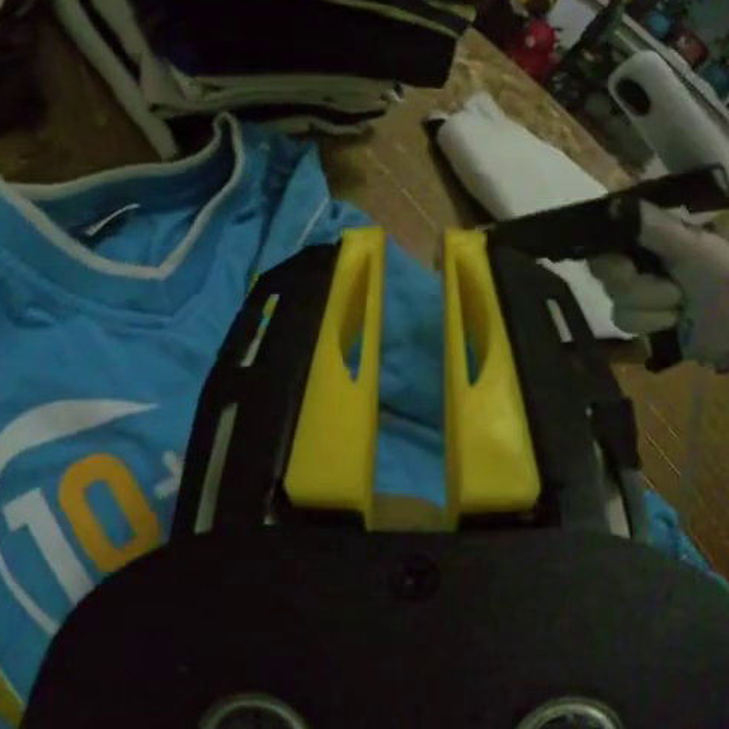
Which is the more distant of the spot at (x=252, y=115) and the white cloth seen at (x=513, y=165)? white cloth seen at (x=513, y=165)
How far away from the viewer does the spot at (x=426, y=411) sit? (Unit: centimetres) 32.6
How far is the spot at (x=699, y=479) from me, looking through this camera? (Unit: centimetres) 47.6
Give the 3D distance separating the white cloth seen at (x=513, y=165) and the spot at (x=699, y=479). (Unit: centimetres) 51.7
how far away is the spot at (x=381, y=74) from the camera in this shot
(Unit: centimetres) 33.5
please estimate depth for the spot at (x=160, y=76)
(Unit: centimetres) 26.0
